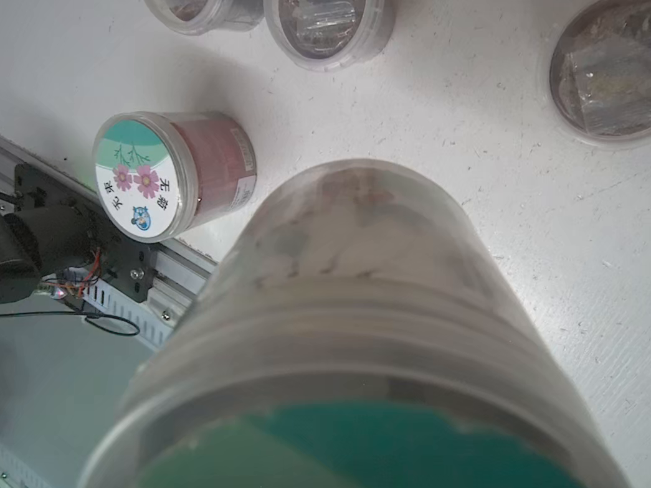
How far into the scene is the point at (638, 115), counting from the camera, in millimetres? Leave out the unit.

187

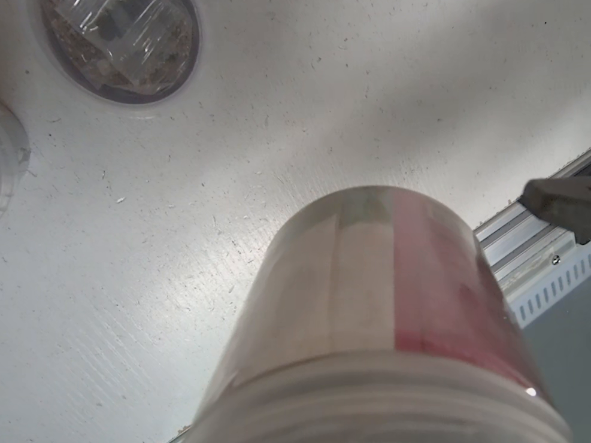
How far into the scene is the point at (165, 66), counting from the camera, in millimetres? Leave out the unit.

195

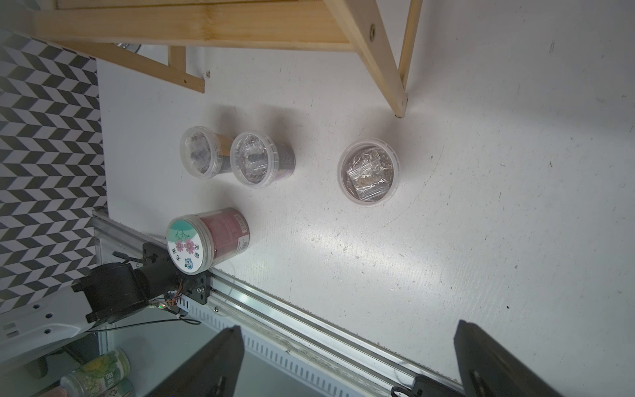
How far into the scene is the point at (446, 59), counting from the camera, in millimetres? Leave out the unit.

246

